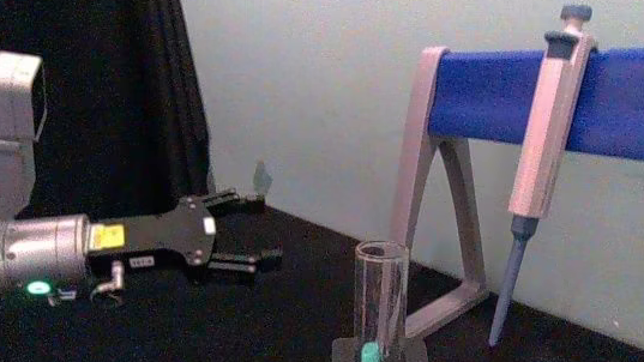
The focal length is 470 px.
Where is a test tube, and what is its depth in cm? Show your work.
Position in the image: (379, 259)
Edges: (356, 344), (403, 345)
Span in the image = √((403 - 356)² + (345 - 344)²) = 47 px
Physical span ≈ 1.4 cm
Depth = focal length × physical span / span in the image = 470 × 1.4 / 47 = 14.0 cm
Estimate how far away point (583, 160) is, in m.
0.440
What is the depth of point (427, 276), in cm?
59.8
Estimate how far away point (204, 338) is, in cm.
48.0
